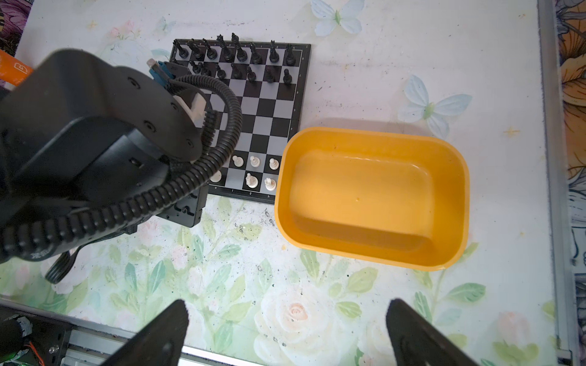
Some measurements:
### how far to strafe and how far to raise or lower to aim at the board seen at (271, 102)
24 millimeters left, 57 millimeters up

### How much up-down offset separates the black chessmen seen at (273, 56) from the TCP's approach line in the tool frame?
127 millimeters up

### how far sideways is the black chessmen seen at (273, 56) from the tool tip
21 millimeters left

### Would you say the yellow tray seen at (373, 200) is less than 100 millimeters from the gripper's fingertips? Reply YES or NO.
NO

